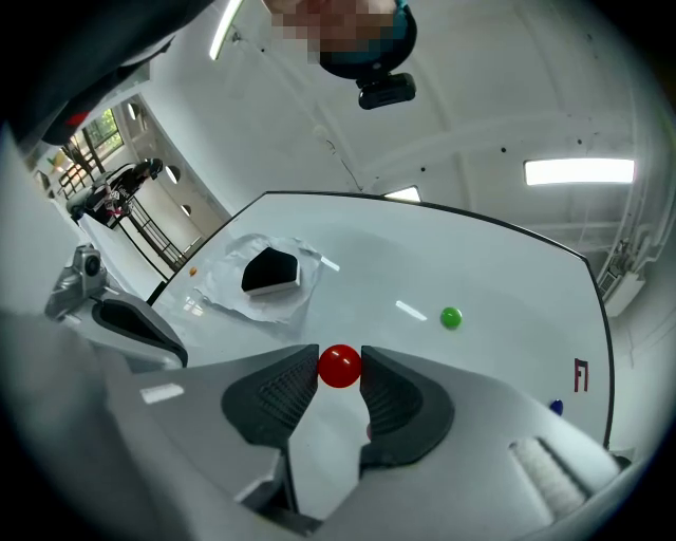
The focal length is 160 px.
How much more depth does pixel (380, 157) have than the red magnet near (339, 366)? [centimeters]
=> Approx. 194.9 centimeters
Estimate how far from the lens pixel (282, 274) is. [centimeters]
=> Approx. 27.1 centimeters
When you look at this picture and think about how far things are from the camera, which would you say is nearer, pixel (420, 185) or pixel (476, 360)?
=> Pixel (476, 360)
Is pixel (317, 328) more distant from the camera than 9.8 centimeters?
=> Yep
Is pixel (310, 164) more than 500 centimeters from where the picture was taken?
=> Nope
